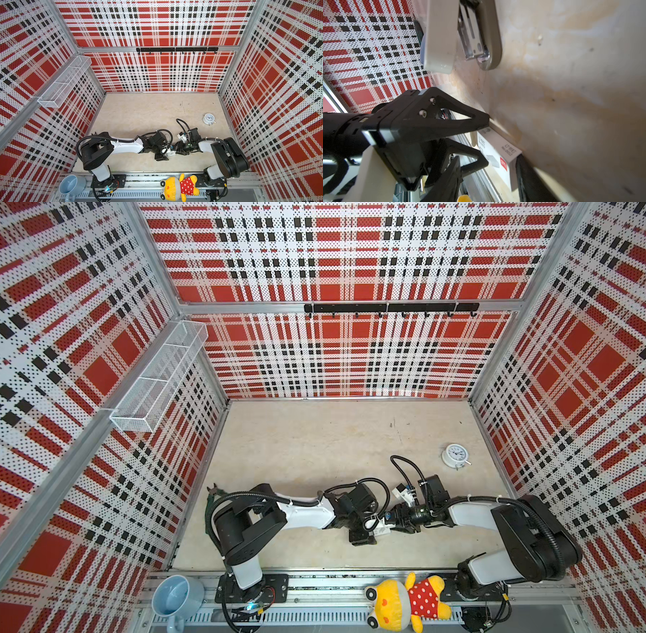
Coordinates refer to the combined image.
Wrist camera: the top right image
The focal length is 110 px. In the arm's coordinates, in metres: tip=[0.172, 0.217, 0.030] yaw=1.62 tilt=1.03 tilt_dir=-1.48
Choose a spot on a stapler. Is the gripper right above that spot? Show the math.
Stapler: pixel (471, 38)
Spot straight below the gripper: (496, 156)
Error right in the image ≈ -0.025 m
Error up in the image ≈ 0.086 m
Image right, in the arm's axes = (cos(yaw), sin(yaw)) = (cos(1.62), sin(1.62)) = (-0.049, 0.999)
Image up, in the arm's axes = (-sin(yaw), cos(yaw)) = (-0.999, -0.049)
Move = error right * image right + error up * image up = -0.025 * (-0.049, 0.999) + 0.086 * (-0.999, -0.049) = (-0.085, -0.029) m
Target = tip + move = (0.172, 0.217) + (-0.085, -0.029) = (0.087, 0.188) m
Length of the move = sqrt((-0.085)^2 + (-0.029)^2) = 0.090 m
Lined up (within 0.02 m)? 0.090 >= 0.02, so no
